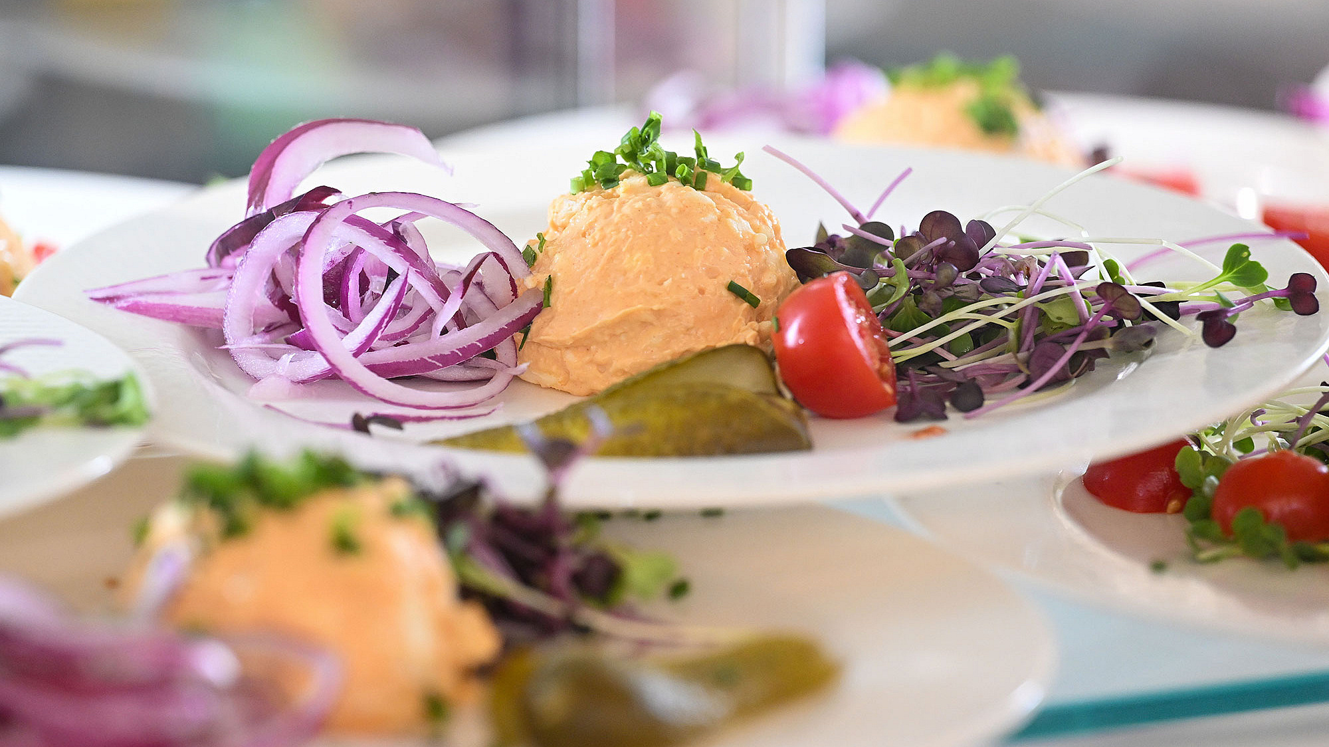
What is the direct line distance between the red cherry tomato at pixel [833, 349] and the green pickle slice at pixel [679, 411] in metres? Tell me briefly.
I'd say 0.044 m.
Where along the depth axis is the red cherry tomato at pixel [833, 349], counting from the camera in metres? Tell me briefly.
Roughly 0.329 m from the viewpoint.
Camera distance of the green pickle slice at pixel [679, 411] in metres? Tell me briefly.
It's about 0.298 m away.
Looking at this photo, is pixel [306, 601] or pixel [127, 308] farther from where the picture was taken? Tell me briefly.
Pixel [127, 308] sits farther back.
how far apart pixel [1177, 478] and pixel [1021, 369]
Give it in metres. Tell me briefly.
Close to 0.046 m.
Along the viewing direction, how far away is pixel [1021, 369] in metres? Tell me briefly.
I'd say 0.348 m.
